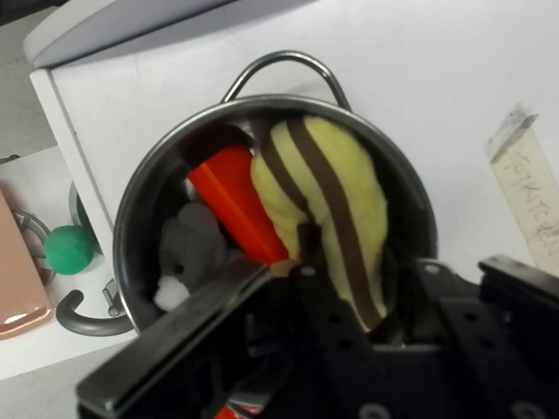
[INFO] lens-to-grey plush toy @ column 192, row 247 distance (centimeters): 16.5
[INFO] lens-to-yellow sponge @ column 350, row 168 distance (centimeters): 15.3
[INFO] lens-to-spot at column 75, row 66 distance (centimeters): 20.4
